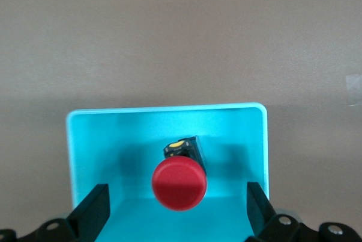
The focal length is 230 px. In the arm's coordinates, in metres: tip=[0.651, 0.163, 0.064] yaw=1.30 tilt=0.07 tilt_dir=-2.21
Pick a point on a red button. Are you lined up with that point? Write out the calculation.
Red button: pixel (179, 184)
Going straight down, the gripper lands at: (179, 188)
Error right in the image ~ 0.002 m
Error up in the image ~ 0.005 m
Image right, in the arm's axes = (cos(yaw), sin(yaw)) = (cos(1.30), sin(1.30)) = (0.267, 0.964)
Image up, in the arm's axes = (-sin(yaw), cos(yaw)) = (-0.964, 0.267)
Move = error right * image right + error up * image up = 0.002 * (0.267, 0.964) + 0.005 * (-0.964, 0.267) = (-0.004, 0.003) m
Target = tip + move = (0.651, 0.163) + (-0.004, 0.003) = (0.647, 0.166) m
Distance to move = sqrt((-0.004)**2 + 0.003**2) = 0.005 m
Lined up (within 0.02 m)? 0.005 < 0.02, so yes
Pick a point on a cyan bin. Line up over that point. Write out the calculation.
Cyan bin: pixel (96, 134)
Going straight down, the gripper lands at: (179, 188)
Error right in the image ~ -0.073 m
Error up in the image ~ 0.033 m
Image right, in the arm's axes = (cos(yaw), sin(yaw)) = (cos(1.30), sin(1.30)) = (0.267, 0.964)
Image up, in the arm's axes = (-sin(yaw), cos(yaw)) = (-0.964, 0.267)
Move = error right * image right + error up * image up = -0.073 * (0.267, 0.964) + 0.033 * (-0.964, 0.267) = (-0.051, -0.062) m
Target = tip + move = (0.651, 0.163) + (-0.051, -0.062) = (0.600, 0.101) m
Distance to move = sqrt((-0.051)**2 + (-0.062)**2) = 0.080 m
Lined up already (within 0.02 m)? 0.080 >= 0.02, so no
